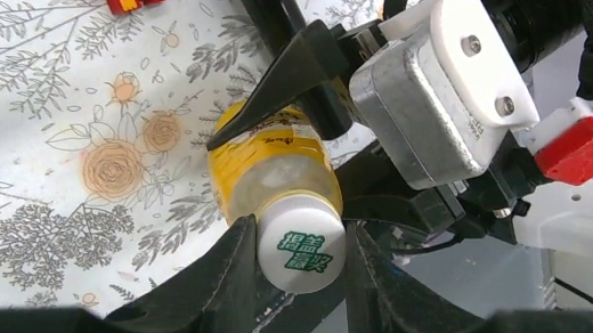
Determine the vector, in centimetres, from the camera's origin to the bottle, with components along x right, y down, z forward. (-1.3, -0.1, 17.6)
